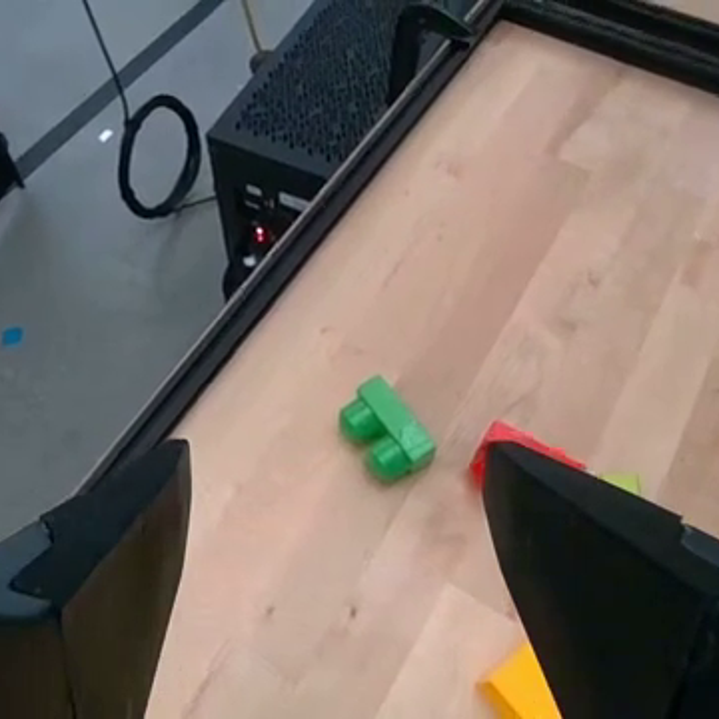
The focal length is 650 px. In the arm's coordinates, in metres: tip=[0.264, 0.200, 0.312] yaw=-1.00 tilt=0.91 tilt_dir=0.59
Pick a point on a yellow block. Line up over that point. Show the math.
Yellow block: pixel (514, 688)
Going straight down, the gripper lands at: (318, 686)
Gap right in the image: about 0.108 m
Gap up in the image: about -0.004 m
Image right, in the arm's axes = (cos(yaw), sin(yaw)) = (cos(-1.00), sin(-1.00)) = (0.540, -0.841)
Image up, in the arm's axes = (-sin(yaw), cos(yaw)) = (0.841, 0.540)
Move = gap right * image right + gap up * image up = 0.108 * (0.540, -0.841) + (-0.004) * (0.841, 0.540) = (0.055, -0.093) m
New position = tip + move = (0.264, 0.200) + (0.055, -0.093) = (0.319, 0.107) m
Length of the move = sqrt(0.055^2 + (-0.093)^2) = 0.108 m
Lined up before moving (within 0.02 m)? 0.108 >= 0.02, so no
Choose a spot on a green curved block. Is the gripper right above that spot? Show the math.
Green curved block: pixel (378, 420)
Going straight down, the gripper lands at: (318, 686)
Gap right in the image: about 0.044 m
Gap up in the image: about 0.155 m
Image right, in the arm's axes = (cos(yaw), sin(yaw)) = (cos(-1.00), sin(-1.00)) = (0.540, -0.841)
Image up, in the arm's axes = (-sin(yaw), cos(yaw)) = (0.841, 0.540)
Move = gap right * image right + gap up * image up = 0.044 * (0.540, -0.841) + 0.155 * (0.841, 0.540) = (0.154, 0.047) m
New position = tip + move = (0.264, 0.200) + (0.154, 0.047) = (0.418, 0.247) m
Length of the move = sqrt(0.154^2 + 0.047^2) = 0.161 m
Lined up (within 0.02 m)? 0.161 >= 0.02, so no
